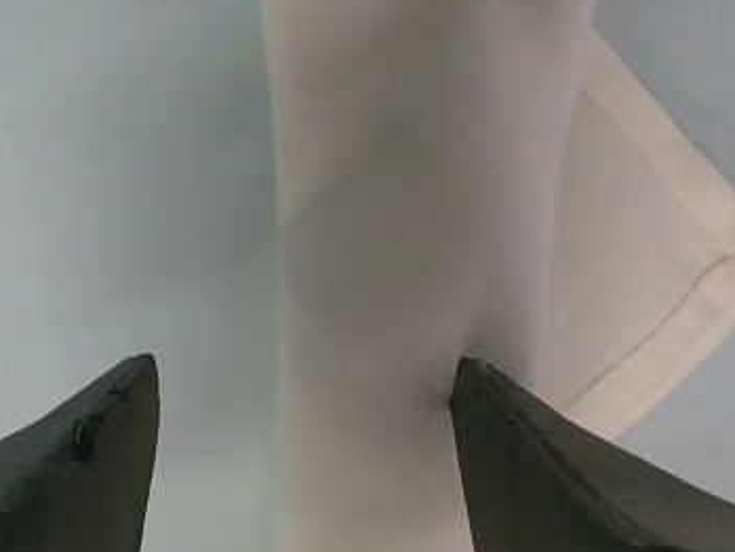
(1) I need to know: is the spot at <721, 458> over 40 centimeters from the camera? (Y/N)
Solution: N
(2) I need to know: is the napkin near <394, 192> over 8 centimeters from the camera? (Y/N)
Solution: Y
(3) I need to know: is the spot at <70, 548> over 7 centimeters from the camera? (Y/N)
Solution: Y
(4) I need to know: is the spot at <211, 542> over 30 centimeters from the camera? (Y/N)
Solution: N
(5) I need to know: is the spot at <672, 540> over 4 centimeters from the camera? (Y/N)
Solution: Y
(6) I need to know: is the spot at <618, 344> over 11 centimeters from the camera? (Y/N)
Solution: Y
